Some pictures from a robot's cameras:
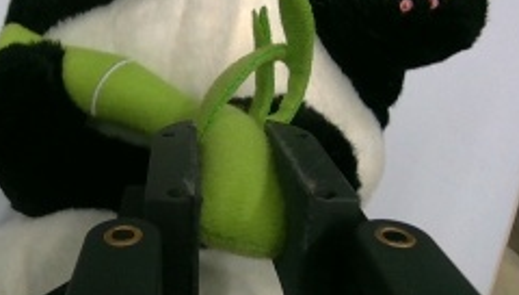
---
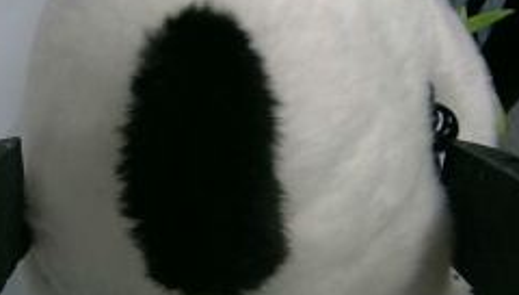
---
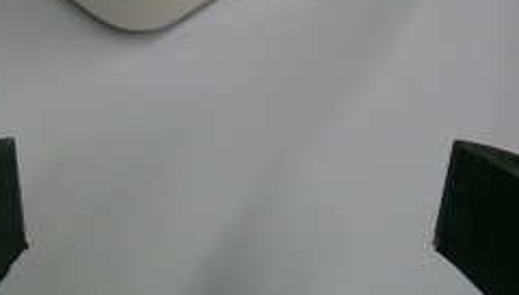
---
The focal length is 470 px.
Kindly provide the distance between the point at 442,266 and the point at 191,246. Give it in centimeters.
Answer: Around 11.0 cm
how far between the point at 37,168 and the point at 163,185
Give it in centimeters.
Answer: Around 5.3 cm
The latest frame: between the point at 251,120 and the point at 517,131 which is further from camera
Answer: The point at 517,131
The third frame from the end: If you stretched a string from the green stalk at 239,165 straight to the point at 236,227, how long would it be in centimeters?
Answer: Around 1.3 cm
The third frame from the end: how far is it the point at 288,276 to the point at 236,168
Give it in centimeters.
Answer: Around 2.2 cm
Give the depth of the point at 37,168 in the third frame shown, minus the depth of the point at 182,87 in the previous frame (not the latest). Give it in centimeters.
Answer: 10.8 cm
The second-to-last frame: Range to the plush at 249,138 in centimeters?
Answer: Around 7.6 cm
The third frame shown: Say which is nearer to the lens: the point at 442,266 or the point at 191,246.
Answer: The point at 191,246
